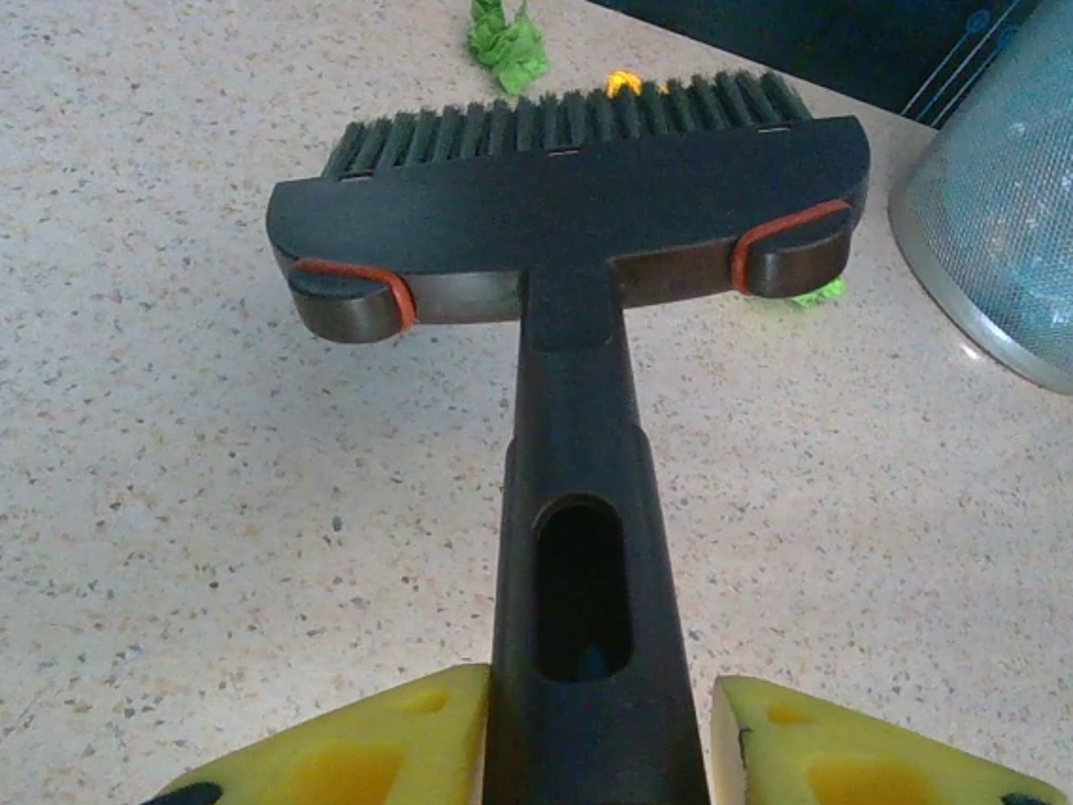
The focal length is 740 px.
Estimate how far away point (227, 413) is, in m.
0.249
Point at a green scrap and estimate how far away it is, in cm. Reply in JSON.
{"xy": [508, 48], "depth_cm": 40.1}
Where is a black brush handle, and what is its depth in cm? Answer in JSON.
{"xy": [591, 707], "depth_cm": 8.0}
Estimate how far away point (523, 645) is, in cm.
8.7
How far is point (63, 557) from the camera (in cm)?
20.7
